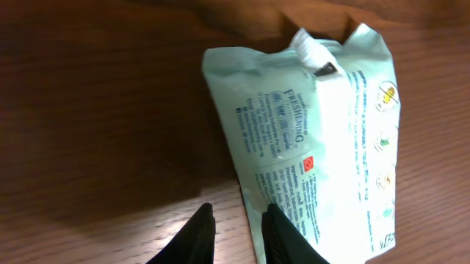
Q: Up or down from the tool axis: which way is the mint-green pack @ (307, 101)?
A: Up
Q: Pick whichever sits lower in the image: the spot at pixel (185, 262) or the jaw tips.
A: The spot at pixel (185, 262)
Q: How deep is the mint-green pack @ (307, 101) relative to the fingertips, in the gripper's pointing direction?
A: 2.0 cm
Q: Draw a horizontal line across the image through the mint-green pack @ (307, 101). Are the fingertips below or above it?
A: Below
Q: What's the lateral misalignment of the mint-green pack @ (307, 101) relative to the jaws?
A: Right: 2.9 cm
